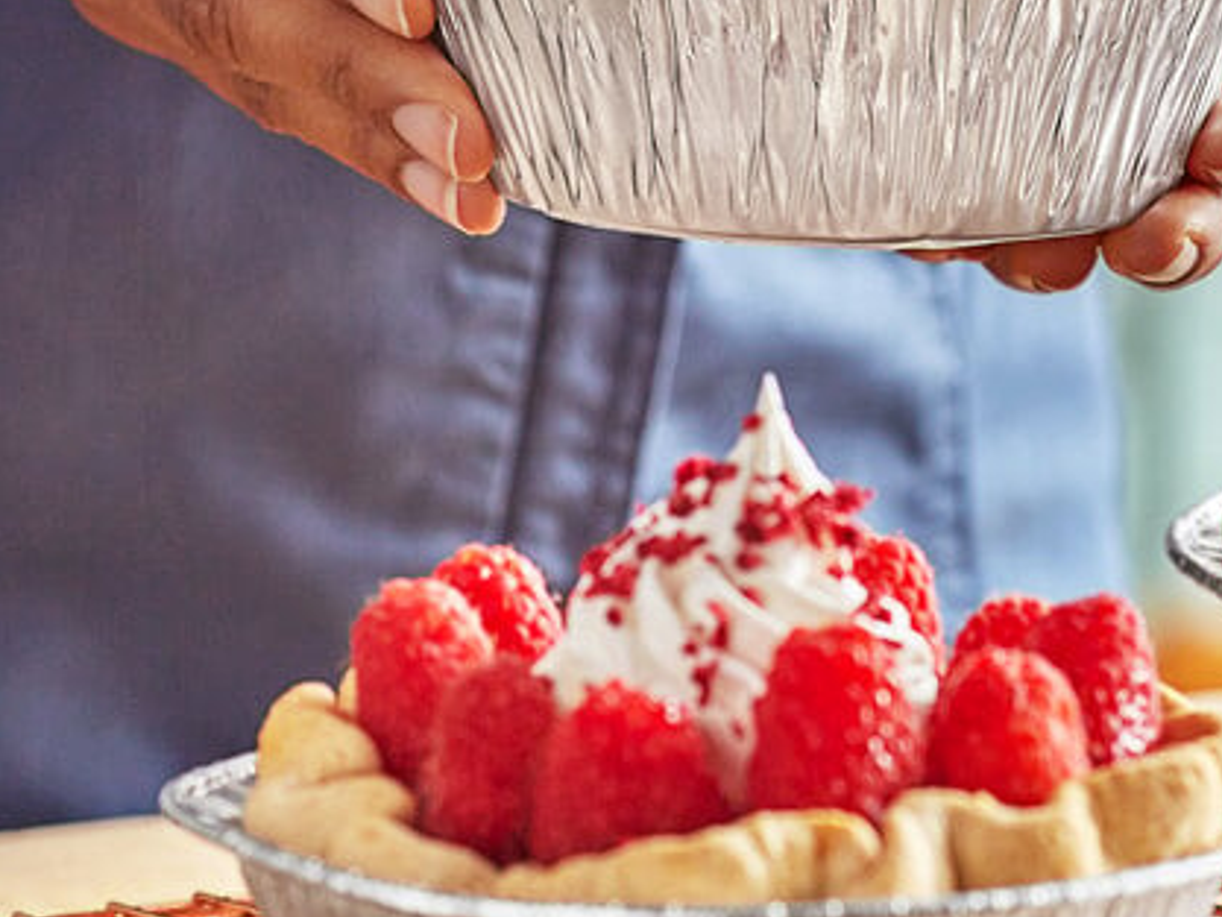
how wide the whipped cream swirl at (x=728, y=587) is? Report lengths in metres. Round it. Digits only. 0.04
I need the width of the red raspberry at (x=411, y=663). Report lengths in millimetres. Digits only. 15
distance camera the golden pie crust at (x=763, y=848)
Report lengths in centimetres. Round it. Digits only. 53
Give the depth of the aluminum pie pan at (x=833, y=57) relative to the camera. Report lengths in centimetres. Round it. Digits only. 59
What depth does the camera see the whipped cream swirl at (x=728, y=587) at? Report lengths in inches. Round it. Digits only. 23
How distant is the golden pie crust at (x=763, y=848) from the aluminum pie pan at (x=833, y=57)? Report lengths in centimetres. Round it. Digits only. 10
